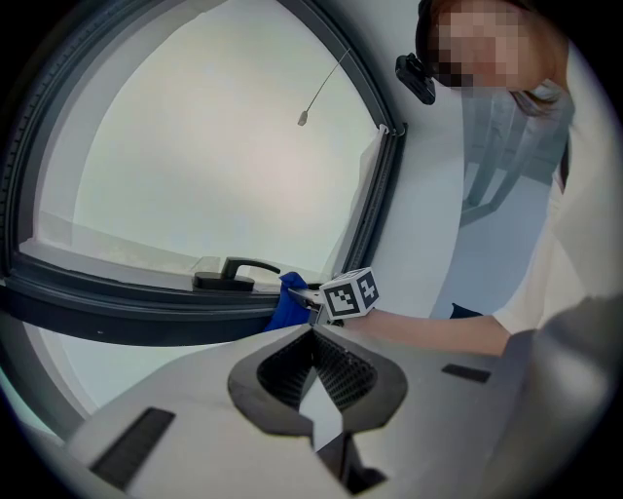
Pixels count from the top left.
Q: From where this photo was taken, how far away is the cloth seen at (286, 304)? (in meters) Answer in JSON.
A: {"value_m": 0.325}
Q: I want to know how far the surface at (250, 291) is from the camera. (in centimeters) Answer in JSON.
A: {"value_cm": 28.8}
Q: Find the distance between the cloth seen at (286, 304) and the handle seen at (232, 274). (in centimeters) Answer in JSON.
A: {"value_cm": 14.0}
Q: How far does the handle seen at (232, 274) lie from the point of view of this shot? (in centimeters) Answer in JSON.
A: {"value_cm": 25.8}
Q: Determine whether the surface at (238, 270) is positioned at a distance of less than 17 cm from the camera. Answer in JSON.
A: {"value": false}
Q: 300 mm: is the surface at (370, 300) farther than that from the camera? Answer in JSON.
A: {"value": false}
